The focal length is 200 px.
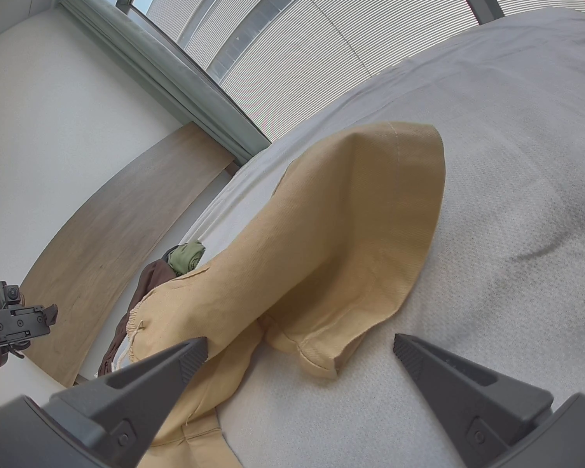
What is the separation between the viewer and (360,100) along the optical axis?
0.436 meters

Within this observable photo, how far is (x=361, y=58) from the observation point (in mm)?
760

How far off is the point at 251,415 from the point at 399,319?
9.6 centimetres

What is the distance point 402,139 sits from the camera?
0.069 m

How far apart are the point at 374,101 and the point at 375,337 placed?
16.98 inches

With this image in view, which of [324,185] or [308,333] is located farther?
[308,333]

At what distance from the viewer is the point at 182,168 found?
1030mm

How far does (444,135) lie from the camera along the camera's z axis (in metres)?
0.132

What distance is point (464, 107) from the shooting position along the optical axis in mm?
135

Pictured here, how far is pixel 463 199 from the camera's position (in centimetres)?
8.7

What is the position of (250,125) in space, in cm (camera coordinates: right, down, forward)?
(-25.5, -65.6, 112.7)

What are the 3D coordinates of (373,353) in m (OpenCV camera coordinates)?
(0.034, 0.051, 0.074)

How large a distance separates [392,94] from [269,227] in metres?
0.395

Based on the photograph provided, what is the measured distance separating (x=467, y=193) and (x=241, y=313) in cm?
13.4

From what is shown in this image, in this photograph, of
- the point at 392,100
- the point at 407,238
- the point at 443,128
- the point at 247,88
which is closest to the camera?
the point at 407,238

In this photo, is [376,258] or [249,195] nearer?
[376,258]

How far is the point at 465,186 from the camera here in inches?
3.56

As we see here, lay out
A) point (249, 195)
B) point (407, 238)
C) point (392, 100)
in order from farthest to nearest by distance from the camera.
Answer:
point (249, 195)
point (392, 100)
point (407, 238)

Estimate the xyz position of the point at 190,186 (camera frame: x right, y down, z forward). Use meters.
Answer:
(-0.564, -0.264, 1.034)

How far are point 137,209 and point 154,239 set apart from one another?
16.9cm

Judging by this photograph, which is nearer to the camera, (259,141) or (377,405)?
(377,405)

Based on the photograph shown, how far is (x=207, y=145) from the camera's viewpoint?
1.176 m

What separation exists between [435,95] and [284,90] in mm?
1037
